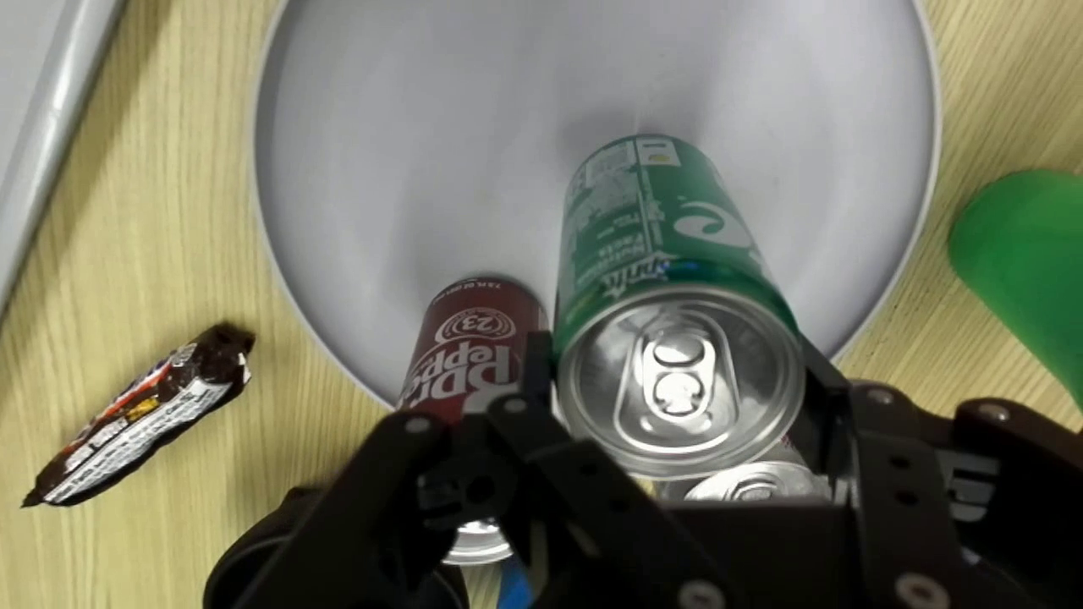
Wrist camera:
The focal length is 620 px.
Hey, how wide's the green Sprite can? Round it. Spell it out. five centimetres
